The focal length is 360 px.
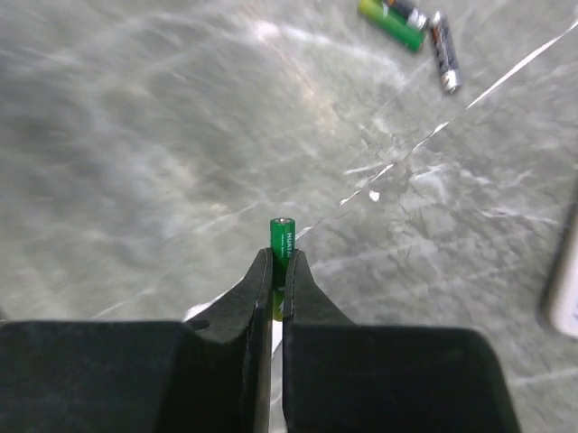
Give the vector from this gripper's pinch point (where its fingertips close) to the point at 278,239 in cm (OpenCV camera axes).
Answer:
(-0.2, -0.9, -0.8)

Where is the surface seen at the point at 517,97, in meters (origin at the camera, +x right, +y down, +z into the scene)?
(0.131, -0.069, 0.208)

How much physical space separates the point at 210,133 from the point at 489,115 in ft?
0.555

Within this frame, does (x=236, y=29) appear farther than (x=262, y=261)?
Yes

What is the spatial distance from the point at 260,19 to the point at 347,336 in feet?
0.734

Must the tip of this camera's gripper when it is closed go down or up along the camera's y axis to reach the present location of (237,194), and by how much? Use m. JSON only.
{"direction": "up", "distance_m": 0.031}

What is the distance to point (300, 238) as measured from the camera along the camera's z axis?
226 millimetres

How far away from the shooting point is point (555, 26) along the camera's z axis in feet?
0.664

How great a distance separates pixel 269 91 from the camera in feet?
0.714

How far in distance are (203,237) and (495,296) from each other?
0.618 ft

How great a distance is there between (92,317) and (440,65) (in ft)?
0.908

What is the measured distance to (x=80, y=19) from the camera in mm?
221

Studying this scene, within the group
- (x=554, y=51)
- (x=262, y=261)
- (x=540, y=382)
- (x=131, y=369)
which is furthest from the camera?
(x=540, y=382)

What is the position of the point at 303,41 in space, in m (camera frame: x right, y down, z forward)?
(0.005, -0.104, 0.213)

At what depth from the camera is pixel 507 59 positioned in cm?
20.6

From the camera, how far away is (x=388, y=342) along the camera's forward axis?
0.033 m

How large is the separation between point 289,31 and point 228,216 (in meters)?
0.120

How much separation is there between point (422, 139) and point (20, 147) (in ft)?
0.853

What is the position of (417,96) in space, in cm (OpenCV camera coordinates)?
(7.3, -7.1, 21.2)

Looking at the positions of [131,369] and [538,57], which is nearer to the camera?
[131,369]

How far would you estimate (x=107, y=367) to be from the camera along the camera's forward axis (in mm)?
32

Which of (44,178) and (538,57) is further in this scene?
(44,178)

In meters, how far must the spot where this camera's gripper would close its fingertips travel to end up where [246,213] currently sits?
0.084

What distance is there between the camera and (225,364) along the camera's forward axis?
48mm

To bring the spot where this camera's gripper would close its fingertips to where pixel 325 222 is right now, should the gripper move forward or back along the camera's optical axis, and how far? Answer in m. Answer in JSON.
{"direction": "forward", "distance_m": 0.074}

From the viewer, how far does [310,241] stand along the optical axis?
22.5cm

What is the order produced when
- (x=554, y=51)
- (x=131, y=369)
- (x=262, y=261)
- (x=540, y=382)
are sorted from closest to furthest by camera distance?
1. (x=131, y=369)
2. (x=262, y=261)
3. (x=554, y=51)
4. (x=540, y=382)
